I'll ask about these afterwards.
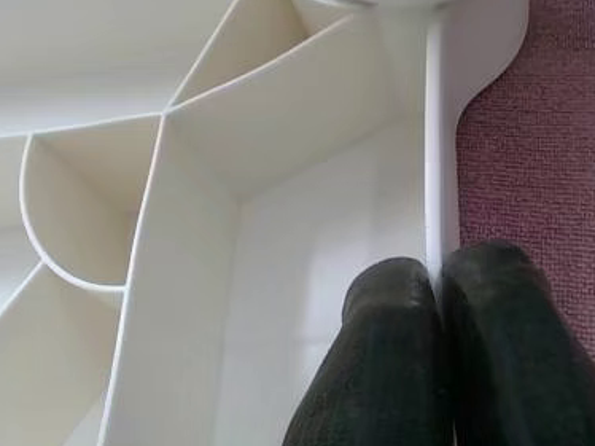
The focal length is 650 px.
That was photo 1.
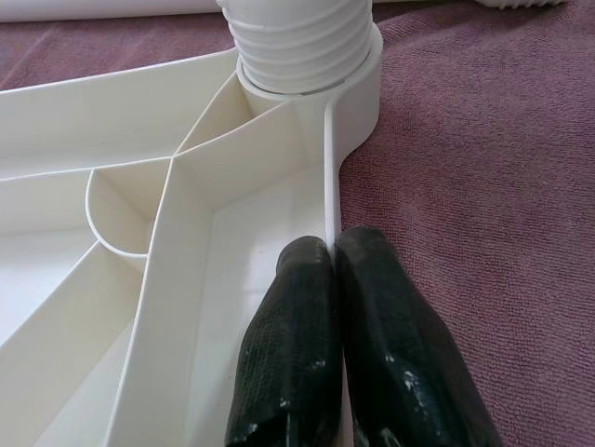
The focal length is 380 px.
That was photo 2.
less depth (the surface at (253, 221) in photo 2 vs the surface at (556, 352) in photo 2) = the surface at (556, 352) in photo 2
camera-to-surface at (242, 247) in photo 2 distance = 14.8cm
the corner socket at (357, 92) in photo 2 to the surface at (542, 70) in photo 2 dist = 8.1cm
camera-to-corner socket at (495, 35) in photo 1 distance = 14.1cm
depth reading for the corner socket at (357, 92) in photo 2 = 13.5cm
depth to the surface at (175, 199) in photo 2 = 13.7cm
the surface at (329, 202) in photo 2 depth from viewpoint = 10.3cm
